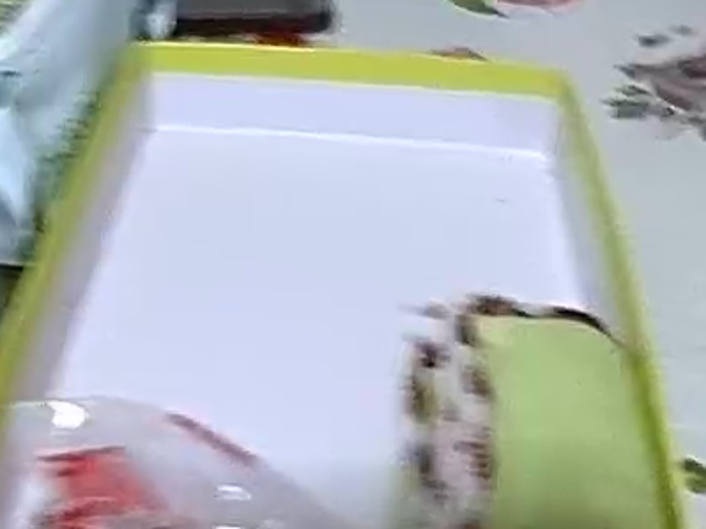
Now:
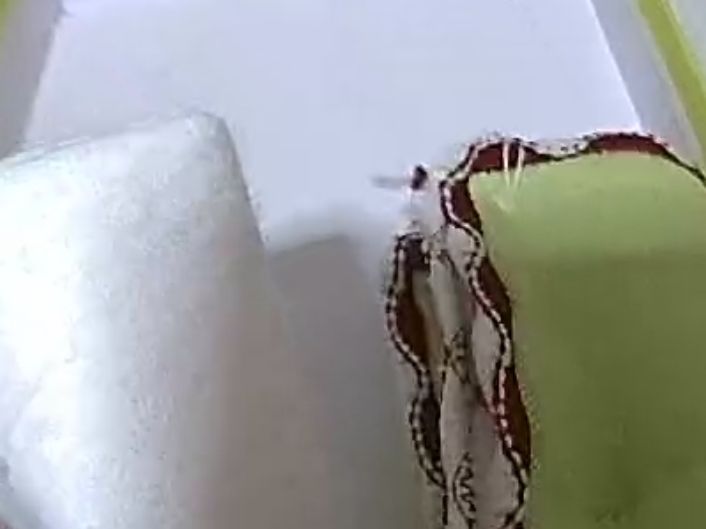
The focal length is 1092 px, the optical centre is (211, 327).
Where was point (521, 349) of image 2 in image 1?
[495, 428]
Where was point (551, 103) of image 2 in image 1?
[522, 280]
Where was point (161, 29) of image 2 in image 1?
[232, 163]
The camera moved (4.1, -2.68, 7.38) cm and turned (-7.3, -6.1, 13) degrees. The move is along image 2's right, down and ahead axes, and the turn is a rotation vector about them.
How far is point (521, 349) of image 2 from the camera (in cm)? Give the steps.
Match in image 1: (495, 428)
Lens distortion: too large to triangulate
Depth by eye ≈ 13.9 cm
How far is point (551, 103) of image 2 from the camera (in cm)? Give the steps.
Match in image 1: (522, 280)
Lens distortion: too large to triangulate
Depth by eye ≈ 23.0 cm
